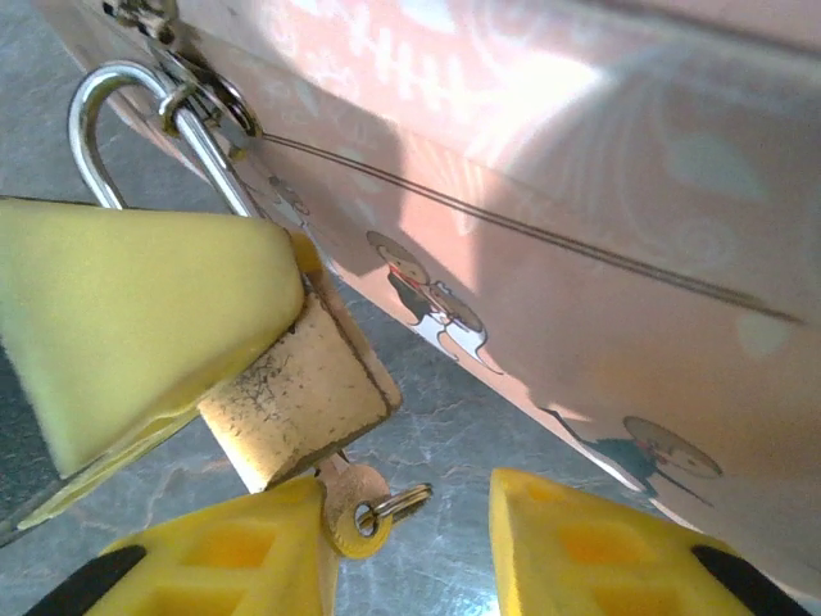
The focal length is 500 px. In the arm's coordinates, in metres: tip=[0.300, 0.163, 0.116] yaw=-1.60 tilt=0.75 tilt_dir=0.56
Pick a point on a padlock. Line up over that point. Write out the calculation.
Padlock: at (298, 398)
Spot straight below the gripper: (417, 492)
Offset right in the picture ≈ -0.007 m
Offset up in the picture ≈ 0.018 m
Picture right, in the arm's axes = (cos(yaw), sin(yaw)) = (cos(-1.60), sin(-1.60)) = (-0.029, -1.000)
Picture up, in the arm's axes = (-sin(yaw), cos(yaw)) = (1.000, -0.029)
Move = offset right × picture right + offset up × picture up = -0.007 × (-0.029, -1.000) + 0.018 × (1.000, -0.029) = (0.018, 0.006) m
Target = tip + move = (0.300, 0.163) + (0.018, 0.006) = (0.318, 0.169) m
Length of the move = √(0.018² + 0.006²) = 0.019 m
Lined up already (within 0.02 m)? 0.019 < 0.02, so yes
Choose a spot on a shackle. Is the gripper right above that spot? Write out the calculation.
Shackle: at (85, 141)
Spot straight below the gripper: (417, 492)
Offset right in the picture ≈ -0.043 m
Offset up in the picture ≈ 0.061 m
Picture right, in the arm's axes = (cos(yaw), sin(yaw)) = (cos(-1.60), sin(-1.60)) = (-0.029, -1.000)
Picture up, in the arm's axes = (-sin(yaw), cos(yaw)) = (1.000, -0.029)
Move = offset right × picture right + offset up × picture up = -0.043 × (-0.029, -1.000) + 0.061 × (1.000, -0.029) = (0.062, 0.041) m
Target = tip + move = (0.300, 0.163) + (0.062, 0.041) = (0.362, 0.204) m
Length of the move = √(0.062² + 0.041²) = 0.074 m
Lined up (within 0.02 m)? 0.074 ≥ 0.02, so no
